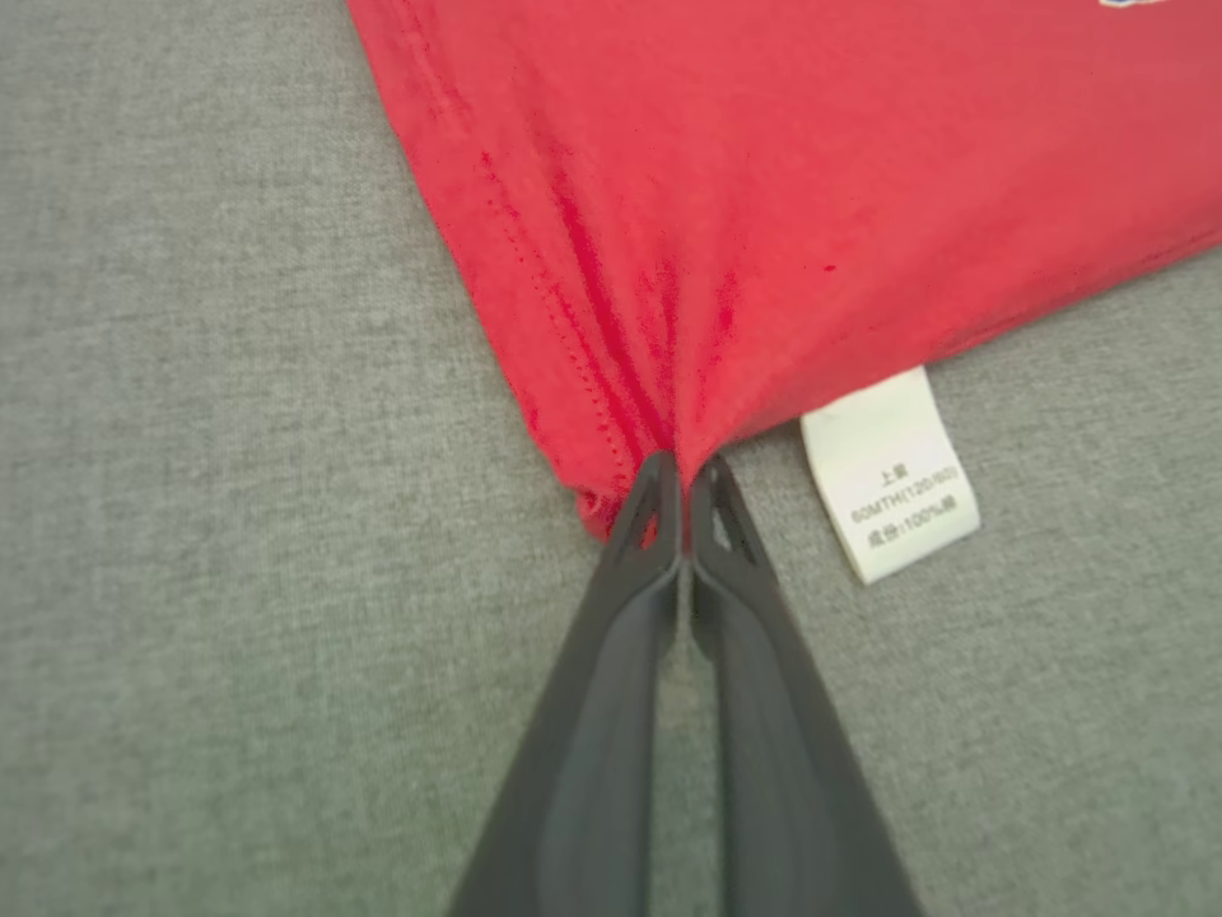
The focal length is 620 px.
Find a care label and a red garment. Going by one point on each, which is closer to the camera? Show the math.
Care label: pixel (900, 501), depth: about 10.7 cm
Red garment: pixel (770, 192), depth: about 13.1 cm
Comparison: 10.7 < 13.1
Answer: care label
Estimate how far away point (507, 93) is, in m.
0.130
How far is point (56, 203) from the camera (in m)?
0.112
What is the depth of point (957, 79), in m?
0.153
